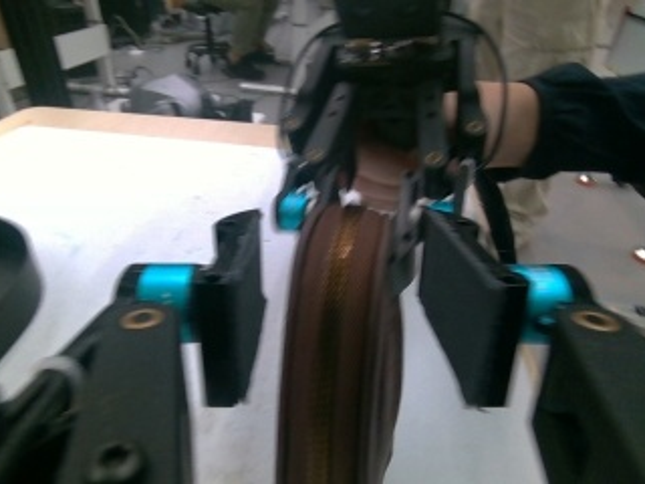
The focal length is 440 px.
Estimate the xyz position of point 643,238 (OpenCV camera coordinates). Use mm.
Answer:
(1340, -12, 1869)

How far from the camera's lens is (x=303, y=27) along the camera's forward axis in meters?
2.580

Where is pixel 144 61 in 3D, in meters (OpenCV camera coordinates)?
(-1.185, -1.197, 2.844)

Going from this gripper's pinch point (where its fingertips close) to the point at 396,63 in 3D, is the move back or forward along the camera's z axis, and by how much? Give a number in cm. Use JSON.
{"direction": "forward", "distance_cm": 8.0}

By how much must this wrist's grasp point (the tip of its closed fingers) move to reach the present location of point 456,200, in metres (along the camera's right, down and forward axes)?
(0.046, -0.023, 0.056)

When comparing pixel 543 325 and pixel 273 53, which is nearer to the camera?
pixel 543 325

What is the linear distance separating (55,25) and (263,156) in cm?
101.1

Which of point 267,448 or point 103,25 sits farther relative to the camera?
point 103,25

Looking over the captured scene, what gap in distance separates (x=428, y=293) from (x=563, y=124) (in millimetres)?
221

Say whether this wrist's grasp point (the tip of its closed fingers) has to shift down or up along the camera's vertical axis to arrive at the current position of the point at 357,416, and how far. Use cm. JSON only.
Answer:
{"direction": "down", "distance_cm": 3.0}

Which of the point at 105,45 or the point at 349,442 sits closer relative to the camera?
the point at 349,442

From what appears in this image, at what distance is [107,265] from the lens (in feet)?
0.982

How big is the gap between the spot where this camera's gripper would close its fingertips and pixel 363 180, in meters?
0.124

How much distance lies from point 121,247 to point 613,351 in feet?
1.038

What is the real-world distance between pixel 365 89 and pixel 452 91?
0.039m

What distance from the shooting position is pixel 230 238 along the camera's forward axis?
0.096 meters

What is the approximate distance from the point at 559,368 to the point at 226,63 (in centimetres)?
320.0

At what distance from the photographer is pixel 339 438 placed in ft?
0.315

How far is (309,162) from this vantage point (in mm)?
168

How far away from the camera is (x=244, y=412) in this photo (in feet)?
0.708

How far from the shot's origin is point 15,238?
0.920ft

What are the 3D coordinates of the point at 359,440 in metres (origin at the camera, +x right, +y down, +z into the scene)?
(0.008, 0.041, 0.091)

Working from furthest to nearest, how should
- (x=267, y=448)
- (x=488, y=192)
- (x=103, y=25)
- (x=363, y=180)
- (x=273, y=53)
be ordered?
(x=273, y=53) → (x=103, y=25) → (x=488, y=192) → (x=363, y=180) → (x=267, y=448)

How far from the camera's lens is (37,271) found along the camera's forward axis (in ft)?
0.874

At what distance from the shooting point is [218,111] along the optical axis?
6.496 feet

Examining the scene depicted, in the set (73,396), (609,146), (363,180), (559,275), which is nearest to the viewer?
(73,396)

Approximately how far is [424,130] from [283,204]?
2.55 inches
